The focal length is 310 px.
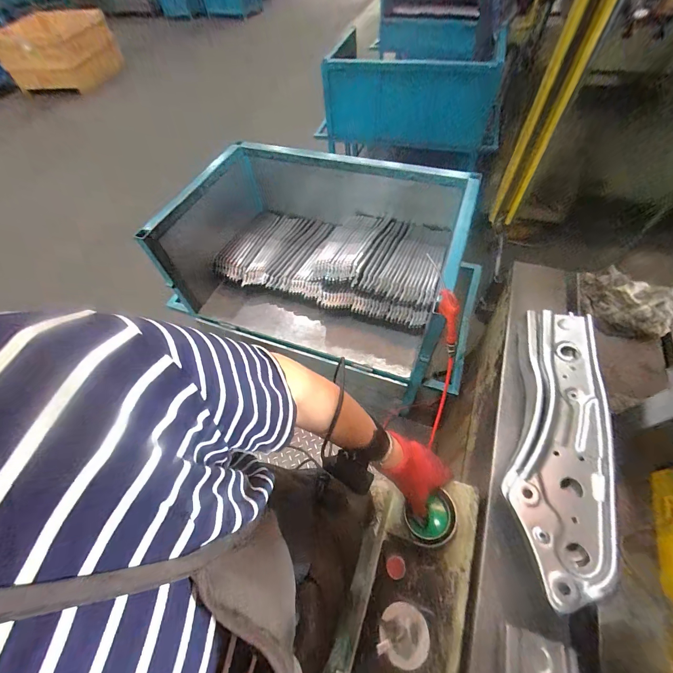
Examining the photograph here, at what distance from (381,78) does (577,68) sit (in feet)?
5.990

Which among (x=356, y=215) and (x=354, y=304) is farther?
(x=356, y=215)

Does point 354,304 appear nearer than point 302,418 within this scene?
No

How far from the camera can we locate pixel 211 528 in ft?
0.588

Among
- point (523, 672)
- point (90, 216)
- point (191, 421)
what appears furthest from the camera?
point (90, 216)

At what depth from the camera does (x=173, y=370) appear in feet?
0.557

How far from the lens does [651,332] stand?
0.613m

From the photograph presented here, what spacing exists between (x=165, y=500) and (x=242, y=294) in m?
1.247

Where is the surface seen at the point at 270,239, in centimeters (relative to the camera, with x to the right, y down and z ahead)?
(-30.3, -44.3, 141.2)

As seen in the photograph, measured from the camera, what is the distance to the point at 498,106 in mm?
2013

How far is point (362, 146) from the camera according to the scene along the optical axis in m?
2.514

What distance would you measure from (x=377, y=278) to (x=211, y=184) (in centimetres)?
76.2

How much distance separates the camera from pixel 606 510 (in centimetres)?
38.8

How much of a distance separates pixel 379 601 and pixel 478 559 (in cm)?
16.3

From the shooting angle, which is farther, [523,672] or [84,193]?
[84,193]

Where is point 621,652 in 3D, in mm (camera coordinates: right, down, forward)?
(350, 389, 381)

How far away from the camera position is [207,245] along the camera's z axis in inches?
48.49

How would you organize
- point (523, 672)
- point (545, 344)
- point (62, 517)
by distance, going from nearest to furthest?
point (62, 517)
point (523, 672)
point (545, 344)

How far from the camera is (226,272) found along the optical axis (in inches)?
51.83

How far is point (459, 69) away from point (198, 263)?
203.1 cm

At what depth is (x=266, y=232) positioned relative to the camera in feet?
4.683

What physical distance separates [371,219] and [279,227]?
0.425 meters

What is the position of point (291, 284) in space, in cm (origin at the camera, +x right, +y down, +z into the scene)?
(-18.5, -21.1, 125.7)
